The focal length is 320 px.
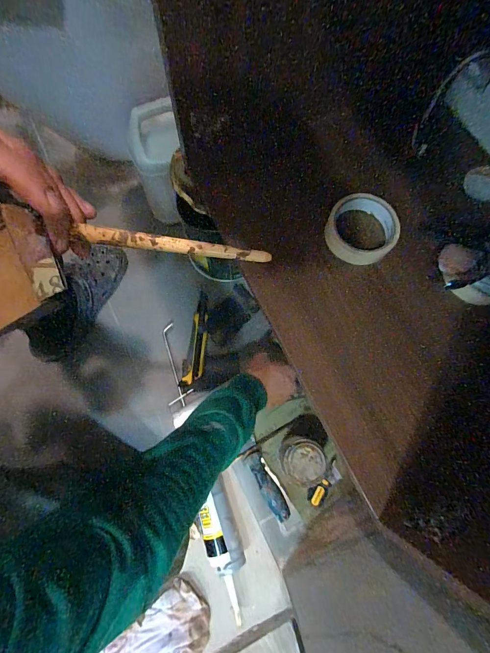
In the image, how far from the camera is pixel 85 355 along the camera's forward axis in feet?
2.061

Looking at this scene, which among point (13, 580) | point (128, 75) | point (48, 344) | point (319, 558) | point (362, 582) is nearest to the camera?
point (13, 580)

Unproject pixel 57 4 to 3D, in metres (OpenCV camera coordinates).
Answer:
(-0.213, -0.366, 0.364)

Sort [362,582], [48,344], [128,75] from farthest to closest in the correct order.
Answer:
[48,344] > [362,582] > [128,75]

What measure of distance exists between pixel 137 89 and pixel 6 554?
0.604 m

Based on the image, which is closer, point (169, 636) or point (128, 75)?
point (128, 75)

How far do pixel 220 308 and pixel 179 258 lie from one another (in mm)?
139

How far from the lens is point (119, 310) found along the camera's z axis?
65.0cm

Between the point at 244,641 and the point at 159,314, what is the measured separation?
57.9 centimetres

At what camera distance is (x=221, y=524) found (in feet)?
1.738

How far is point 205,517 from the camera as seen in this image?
530 mm

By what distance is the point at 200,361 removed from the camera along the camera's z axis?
0.642 metres

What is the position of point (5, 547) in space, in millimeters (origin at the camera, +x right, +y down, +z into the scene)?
(-240, 221, 320)

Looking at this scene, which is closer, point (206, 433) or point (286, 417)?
point (206, 433)

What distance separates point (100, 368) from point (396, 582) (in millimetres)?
611

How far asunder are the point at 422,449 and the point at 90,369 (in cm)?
60.0

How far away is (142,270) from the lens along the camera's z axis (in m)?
0.668

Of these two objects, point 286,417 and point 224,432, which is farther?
point 286,417

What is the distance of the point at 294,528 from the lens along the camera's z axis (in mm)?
576

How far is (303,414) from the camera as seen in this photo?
0.622m

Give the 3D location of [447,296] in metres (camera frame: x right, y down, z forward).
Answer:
(0.295, -0.043, 0.465)

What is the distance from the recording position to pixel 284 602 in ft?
1.749

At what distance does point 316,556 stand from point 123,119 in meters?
0.817
